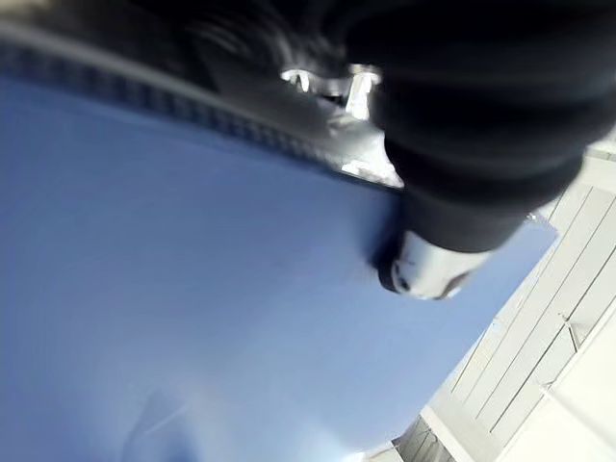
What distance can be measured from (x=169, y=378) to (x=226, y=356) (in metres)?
0.016

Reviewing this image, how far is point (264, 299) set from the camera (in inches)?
3.23

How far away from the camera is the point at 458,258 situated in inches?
3.10

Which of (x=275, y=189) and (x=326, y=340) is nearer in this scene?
(x=275, y=189)

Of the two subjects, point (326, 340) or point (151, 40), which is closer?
point (151, 40)

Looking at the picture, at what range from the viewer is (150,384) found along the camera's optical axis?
0.083 meters

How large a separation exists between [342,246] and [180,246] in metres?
0.041

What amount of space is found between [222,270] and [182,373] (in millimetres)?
37

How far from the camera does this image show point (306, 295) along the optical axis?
0.087 metres

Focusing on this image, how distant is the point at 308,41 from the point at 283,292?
63 millimetres

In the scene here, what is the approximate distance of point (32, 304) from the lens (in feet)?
0.198

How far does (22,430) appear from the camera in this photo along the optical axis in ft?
0.259

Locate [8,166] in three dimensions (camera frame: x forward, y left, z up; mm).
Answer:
(49, 52, 12)

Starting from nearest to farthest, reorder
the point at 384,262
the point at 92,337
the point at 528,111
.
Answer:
1. the point at 528,111
2. the point at 92,337
3. the point at 384,262

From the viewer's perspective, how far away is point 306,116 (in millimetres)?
81

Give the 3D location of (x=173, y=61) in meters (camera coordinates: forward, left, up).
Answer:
(0.061, 0.029, 0.037)

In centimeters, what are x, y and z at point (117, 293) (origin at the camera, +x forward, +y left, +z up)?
(6.6, 4.4, -1.3)

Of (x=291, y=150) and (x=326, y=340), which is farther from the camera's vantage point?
(x=326, y=340)

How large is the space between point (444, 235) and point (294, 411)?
99mm

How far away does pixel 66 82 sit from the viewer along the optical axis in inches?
1.84

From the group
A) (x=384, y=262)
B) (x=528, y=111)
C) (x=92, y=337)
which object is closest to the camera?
(x=528, y=111)

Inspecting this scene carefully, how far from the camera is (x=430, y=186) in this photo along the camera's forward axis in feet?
0.210

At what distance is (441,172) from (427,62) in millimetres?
21
